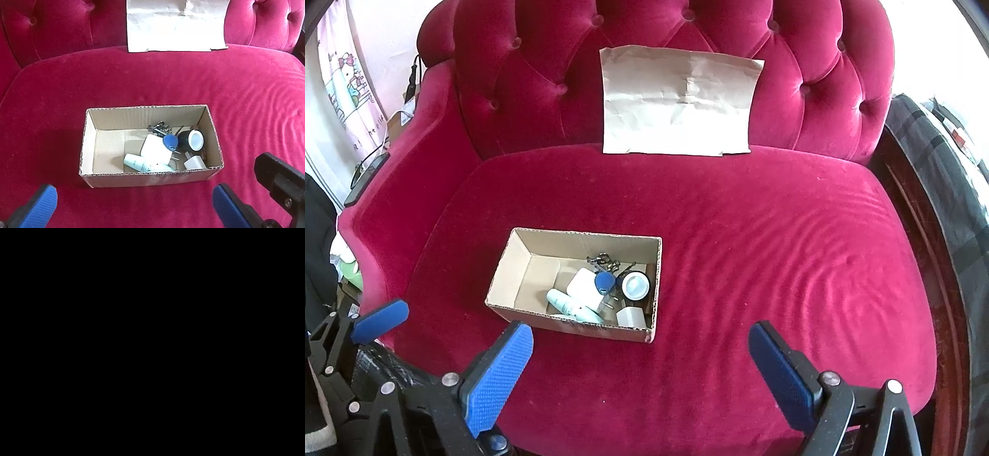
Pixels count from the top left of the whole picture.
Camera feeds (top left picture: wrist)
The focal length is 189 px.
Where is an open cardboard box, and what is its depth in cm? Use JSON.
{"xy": [106, 178], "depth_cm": 27.0}
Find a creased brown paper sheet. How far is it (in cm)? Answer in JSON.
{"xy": [176, 19], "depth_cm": 46.6}
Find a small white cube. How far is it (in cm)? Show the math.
Position in the image: (195, 163)
Endpoints: (183, 163), (203, 162)
Size in pixels = √((203 − 183)² + (163 − 162)²) = 20 px
Real size ≈ 3.3 cm
Distance = focal length × real size / size in pixels = 189 × 3.3 / 20 = 31.2 cm
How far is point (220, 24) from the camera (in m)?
0.478
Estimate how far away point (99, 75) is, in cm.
45.4
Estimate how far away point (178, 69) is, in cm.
45.3
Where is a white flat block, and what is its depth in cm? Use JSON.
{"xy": [155, 149], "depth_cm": 31.9}
